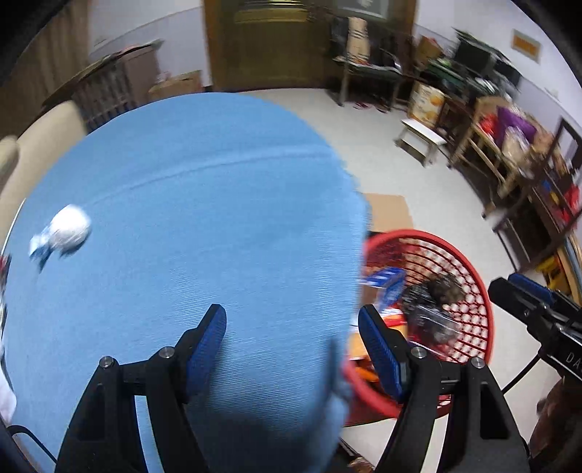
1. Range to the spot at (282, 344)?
Roughly 14.5 cm from the viewpoint.
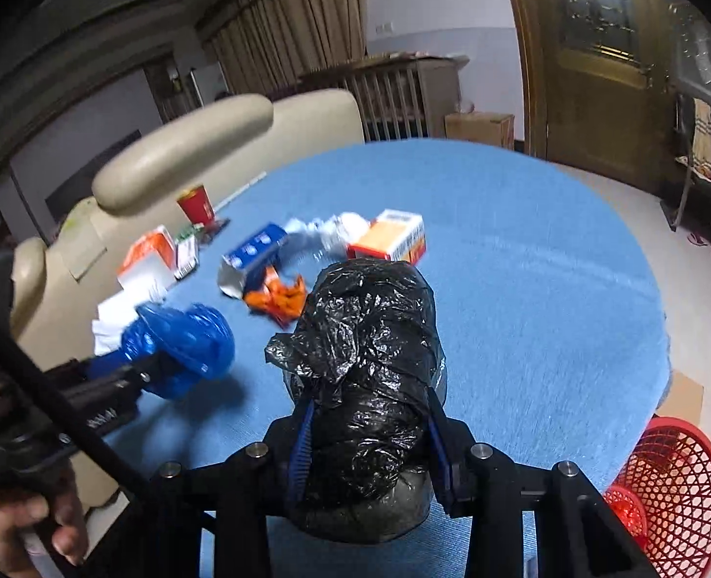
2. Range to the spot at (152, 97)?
Roughly 265.5 cm from the viewpoint.
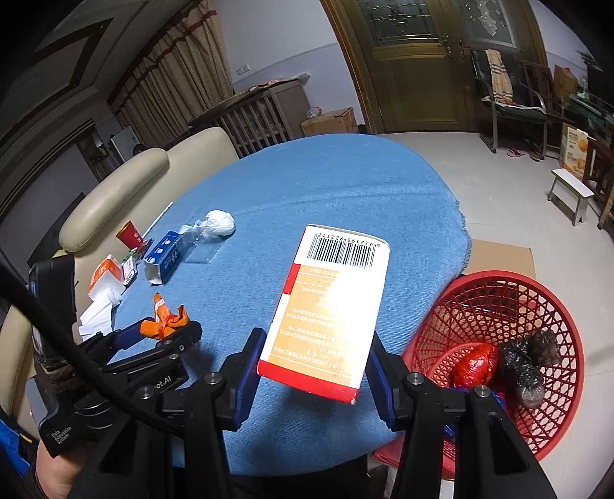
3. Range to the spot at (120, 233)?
Roughly 50.1 cm from the viewpoint.
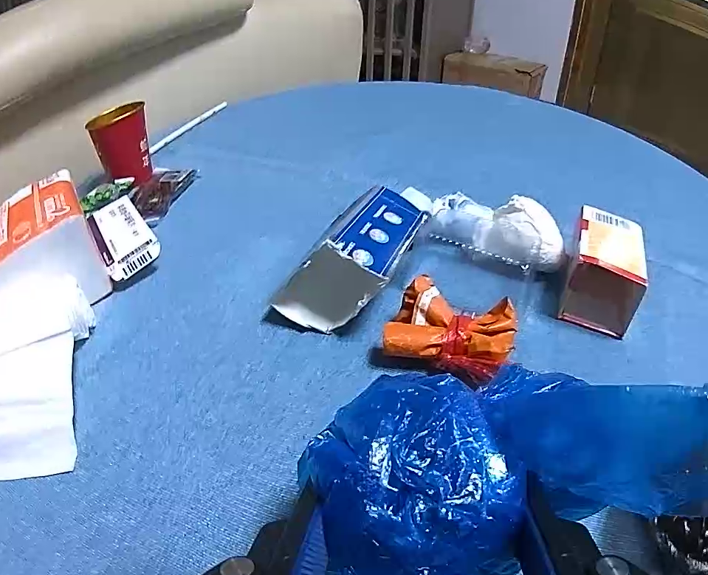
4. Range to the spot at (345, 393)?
Roughly 22.2 cm from the viewpoint.
